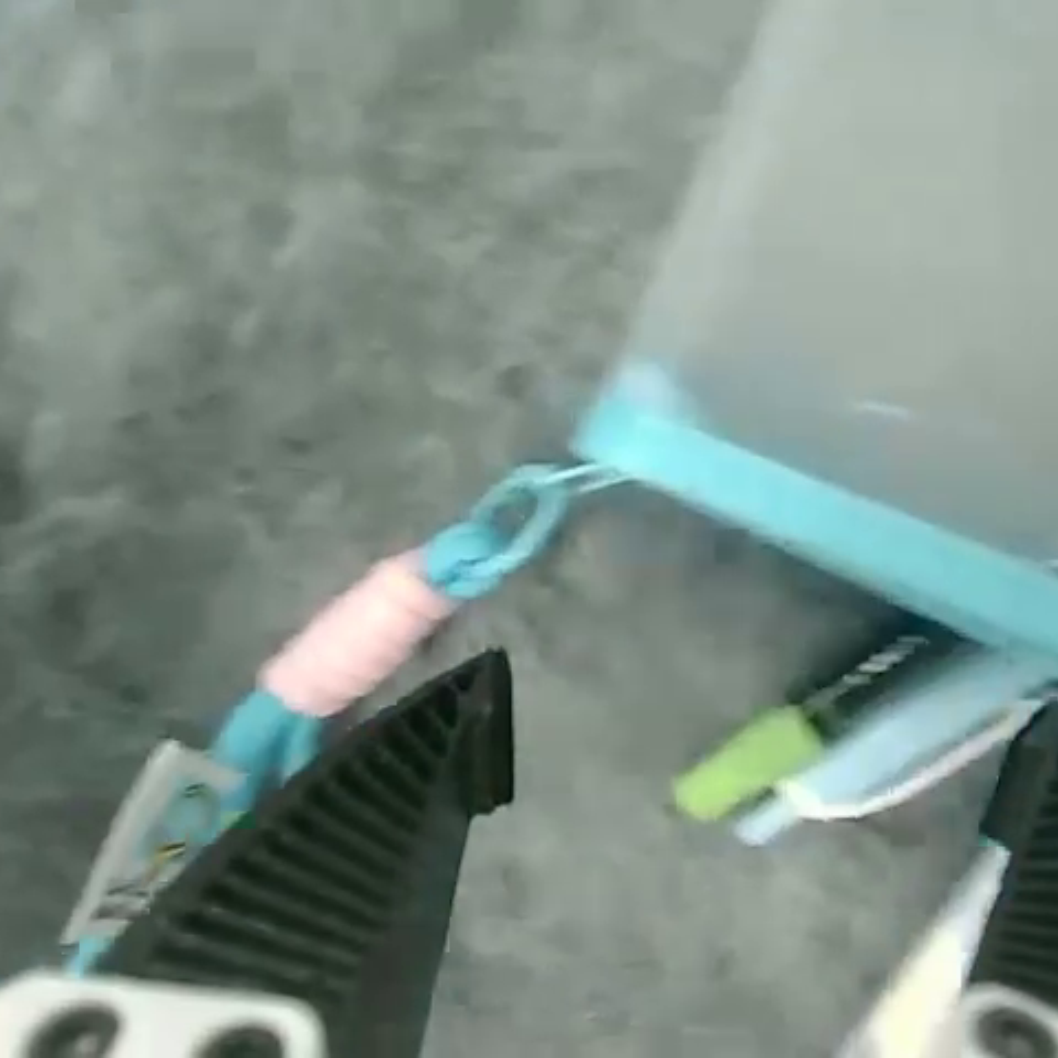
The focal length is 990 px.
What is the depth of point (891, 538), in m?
0.150
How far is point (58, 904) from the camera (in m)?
0.185
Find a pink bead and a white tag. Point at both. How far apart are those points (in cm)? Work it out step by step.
Pink bead: at (369, 629), depth ≈ 17.3 cm
White tag: at (168, 816), depth ≈ 17.2 cm
Gap in the image plane ≈ 4.7 cm
Depth gap = 17.3 - 17.2 = 0.1 cm
Distance = sqrt(gap in the image plane^2 + depth gap^2) = sqrt(4.7^2 + 0.1^2) = 4.7 cm
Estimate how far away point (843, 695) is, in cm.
17.2
